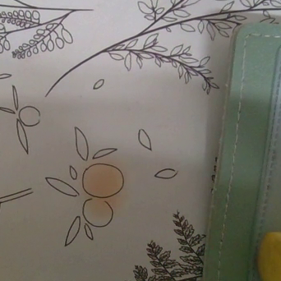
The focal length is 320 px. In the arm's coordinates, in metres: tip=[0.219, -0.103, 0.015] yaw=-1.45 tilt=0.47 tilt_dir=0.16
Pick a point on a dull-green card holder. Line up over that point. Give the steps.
Dull-green card holder: pixel (235, 181)
Where the gripper would land: (104, 242)
Gap right in the image: about 0.038 m
Gap up in the image: about 0.020 m
Image right, in the arm's axes = (cos(yaw), sin(yaw)) = (cos(-1.45), sin(-1.45)) = (0.121, -0.993)
Image up, in the arm's axes = (-sin(yaw), cos(yaw)) = (0.993, 0.121)
Move = gap right * image right + gap up * image up = 0.038 * (0.121, -0.993) + 0.020 * (0.993, 0.121) = (0.024, -0.035) m
New position = tip + move = (0.219, -0.103) + (0.024, -0.035) = (0.243, -0.138) m
Distance to move = sqrt(0.024^2 + (-0.035)^2) = 0.042 m
Lined up to begin with (within 0.02 m)? 0.042 >= 0.02, so no
